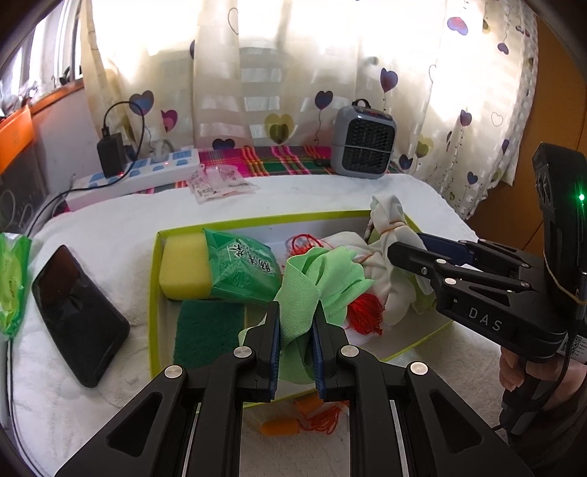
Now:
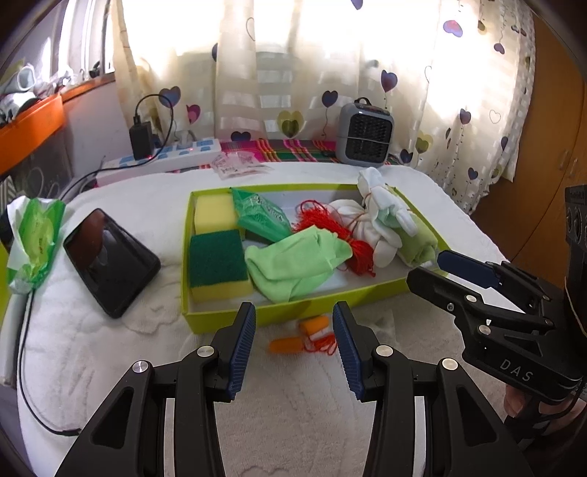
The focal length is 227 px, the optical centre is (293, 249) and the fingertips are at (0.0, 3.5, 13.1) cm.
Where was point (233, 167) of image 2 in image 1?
[212, 187]
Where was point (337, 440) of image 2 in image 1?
out of view
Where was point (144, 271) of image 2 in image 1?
[115, 329]
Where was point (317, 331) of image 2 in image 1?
[313, 410]
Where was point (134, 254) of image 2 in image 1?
[102, 307]
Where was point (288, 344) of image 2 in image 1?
[282, 425]
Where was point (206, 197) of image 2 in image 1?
[175, 239]
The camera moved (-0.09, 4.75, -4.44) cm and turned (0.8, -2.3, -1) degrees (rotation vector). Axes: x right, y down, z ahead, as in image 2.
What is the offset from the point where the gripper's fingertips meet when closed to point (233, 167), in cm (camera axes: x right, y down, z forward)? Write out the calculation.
Match in image 1: (212, 187)
Lens distortion: too large to triangulate
Depth ≈ 32.0 cm
Right of the camera ≈ -9.0 cm
Down from the camera ≈ -12.5 cm
From the fingertips = (right, down, depth) - fingertips = (-9.0, -12.5, 32.0) - (0.0, 3.5, 13.1) = (-9.0, -16.0, 18.9) cm
Between the fingers? no
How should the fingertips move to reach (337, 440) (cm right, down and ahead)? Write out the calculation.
Match in image 1: out of view, so can't triangulate
Depth ≈ 11.4 cm
Right of the camera ≈ 3.1 cm
Down from the camera ≈ 13.4 cm
From the fingertips = (right, down, depth) - fingertips = (3.1, 13.4, 11.4) - (0.0, 3.5, 13.1) = (3.1, 9.9, -1.7) cm
Between the fingers? no
